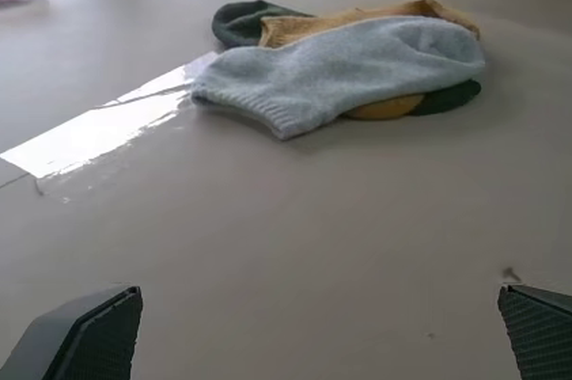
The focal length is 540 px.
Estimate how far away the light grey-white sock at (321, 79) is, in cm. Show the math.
Real span ~ 17.3 cm
Edge pixels: (205, 105), (480, 46)
Span in pixels = sqrt((480 - 205)**2 + (105 - 46)**2) = 281 px
Depth = focal length * real span / span in pixels = 540 * 17.3 / 281 = 33.2 cm
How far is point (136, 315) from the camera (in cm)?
10.0
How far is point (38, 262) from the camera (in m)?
0.212
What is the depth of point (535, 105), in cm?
31.9
